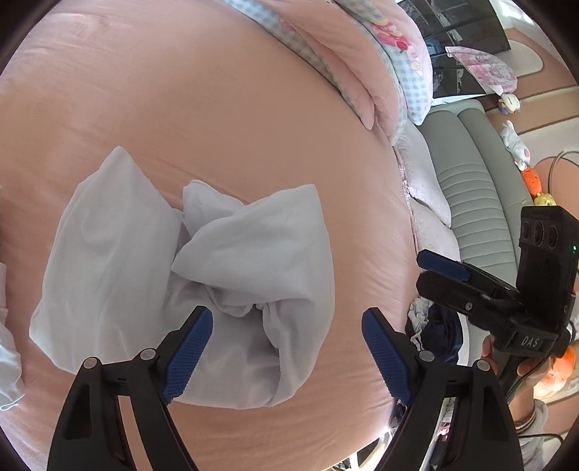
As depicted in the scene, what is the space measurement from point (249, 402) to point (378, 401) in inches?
11.94

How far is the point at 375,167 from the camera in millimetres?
524

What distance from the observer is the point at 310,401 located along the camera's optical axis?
0.681 feet

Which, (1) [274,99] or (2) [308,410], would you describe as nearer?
(2) [308,410]

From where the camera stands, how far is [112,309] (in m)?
0.084

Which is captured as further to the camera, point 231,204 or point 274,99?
point 274,99

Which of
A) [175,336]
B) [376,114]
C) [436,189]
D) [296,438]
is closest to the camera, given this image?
[175,336]

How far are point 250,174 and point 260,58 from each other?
29.9cm

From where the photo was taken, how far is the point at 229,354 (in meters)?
0.131

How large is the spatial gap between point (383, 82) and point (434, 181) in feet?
1.978

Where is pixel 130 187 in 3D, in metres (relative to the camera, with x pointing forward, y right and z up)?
(0.108, -0.096, 0.030)

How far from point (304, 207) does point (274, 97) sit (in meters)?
0.289

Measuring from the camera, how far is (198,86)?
22.6 centimetres

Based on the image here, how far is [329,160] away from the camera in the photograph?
37.1 centimetres

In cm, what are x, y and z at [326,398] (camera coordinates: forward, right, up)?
(22.3, 4.7, -20.3)

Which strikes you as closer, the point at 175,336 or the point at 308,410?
the point at 175,336

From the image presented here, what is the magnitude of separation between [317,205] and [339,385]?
0.803 ft

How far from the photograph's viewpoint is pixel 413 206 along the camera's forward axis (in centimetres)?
64.2

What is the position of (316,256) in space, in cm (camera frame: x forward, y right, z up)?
(12.6, 1.5, -1.2)

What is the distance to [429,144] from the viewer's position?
1.013 m

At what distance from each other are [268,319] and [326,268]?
0.046 m

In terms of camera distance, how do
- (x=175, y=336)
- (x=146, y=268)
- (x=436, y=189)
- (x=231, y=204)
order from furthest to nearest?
(x=436, y=189) > (x=231, y=204) > (x=146, y=268) > (x=175, y=336)

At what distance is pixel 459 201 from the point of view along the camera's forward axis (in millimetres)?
821
